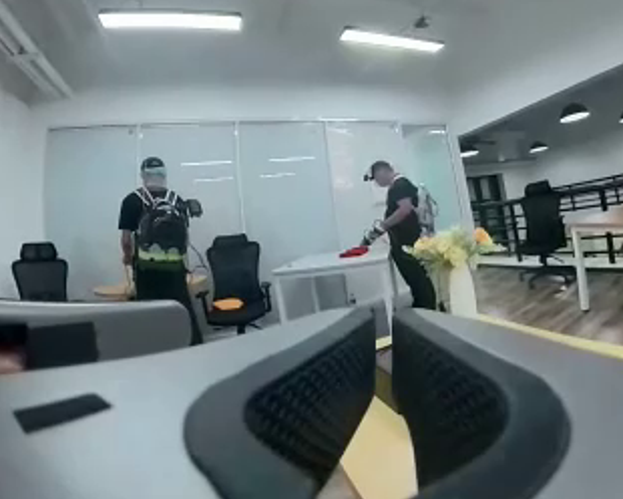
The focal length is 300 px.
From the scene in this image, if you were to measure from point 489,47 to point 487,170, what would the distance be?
2.431 m

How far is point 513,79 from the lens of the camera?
2.759m

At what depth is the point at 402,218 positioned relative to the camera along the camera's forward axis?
243.6cm

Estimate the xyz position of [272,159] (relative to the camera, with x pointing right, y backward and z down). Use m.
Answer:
(-0.464, -3.369, -0.983)

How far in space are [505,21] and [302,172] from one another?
127.49 inches

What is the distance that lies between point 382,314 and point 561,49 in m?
3.483

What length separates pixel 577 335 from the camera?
157.8 centimetres

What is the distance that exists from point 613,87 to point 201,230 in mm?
7030

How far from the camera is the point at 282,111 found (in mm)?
3378

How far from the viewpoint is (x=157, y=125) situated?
305.1cm

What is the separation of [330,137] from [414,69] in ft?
6.071

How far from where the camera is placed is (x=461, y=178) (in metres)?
4.037

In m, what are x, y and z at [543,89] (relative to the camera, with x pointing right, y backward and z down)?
(2.560, -2.415, -1.676)

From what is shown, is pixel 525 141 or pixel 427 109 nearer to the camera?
pixel 427 109

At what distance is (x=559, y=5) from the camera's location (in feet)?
5.888

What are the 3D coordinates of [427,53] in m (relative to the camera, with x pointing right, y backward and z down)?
(1.715, -3.784, -2.986)

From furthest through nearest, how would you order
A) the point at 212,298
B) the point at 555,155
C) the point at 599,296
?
the point at 555,155 > the point at 212,298 > the point at 599,296

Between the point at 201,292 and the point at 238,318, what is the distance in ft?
1.275

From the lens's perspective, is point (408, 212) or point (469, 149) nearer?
point (408, 212)

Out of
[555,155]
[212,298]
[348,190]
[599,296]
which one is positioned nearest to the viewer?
[599,296]

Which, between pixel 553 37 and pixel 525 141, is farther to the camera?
pixel 525 141

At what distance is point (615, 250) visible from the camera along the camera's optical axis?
228.2cm

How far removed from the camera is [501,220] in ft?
14.247
